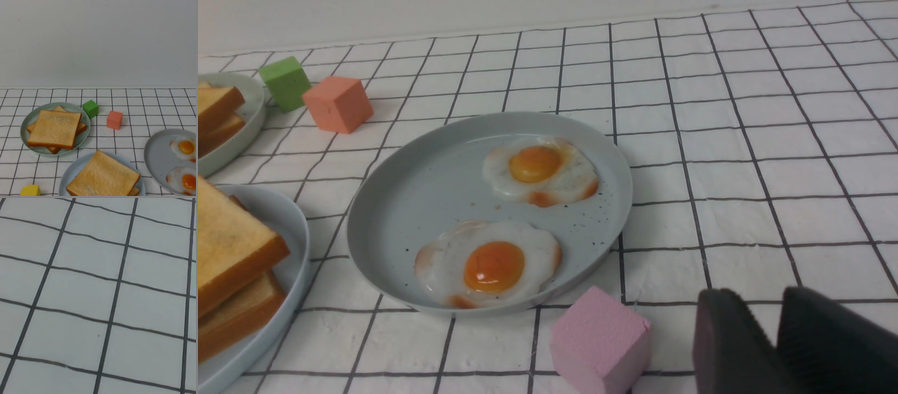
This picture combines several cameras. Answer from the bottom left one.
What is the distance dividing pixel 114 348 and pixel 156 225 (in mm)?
132

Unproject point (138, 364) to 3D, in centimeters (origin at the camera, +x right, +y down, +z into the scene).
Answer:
(2.3, 3.9, 26.6)

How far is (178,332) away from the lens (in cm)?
28.8

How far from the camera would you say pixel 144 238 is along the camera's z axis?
352 millimetres

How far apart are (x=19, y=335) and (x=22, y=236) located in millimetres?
90

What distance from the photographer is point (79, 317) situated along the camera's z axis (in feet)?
0.940

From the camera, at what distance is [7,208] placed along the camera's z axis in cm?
35.4

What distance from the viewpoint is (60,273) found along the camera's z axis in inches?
12.26

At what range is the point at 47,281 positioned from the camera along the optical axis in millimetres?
305

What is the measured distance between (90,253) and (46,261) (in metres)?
0.031

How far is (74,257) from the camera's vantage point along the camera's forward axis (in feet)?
1.067

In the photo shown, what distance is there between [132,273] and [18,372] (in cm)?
11.0

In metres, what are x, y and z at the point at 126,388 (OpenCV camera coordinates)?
(0.015, 0.050, 0.253)

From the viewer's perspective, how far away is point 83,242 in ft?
1.112

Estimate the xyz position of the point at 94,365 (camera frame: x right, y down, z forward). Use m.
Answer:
(-0.002, 0.038, 0.261)

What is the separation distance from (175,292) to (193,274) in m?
0.025

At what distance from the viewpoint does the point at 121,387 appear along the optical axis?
0.253 metres

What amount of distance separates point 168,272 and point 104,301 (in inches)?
2.26
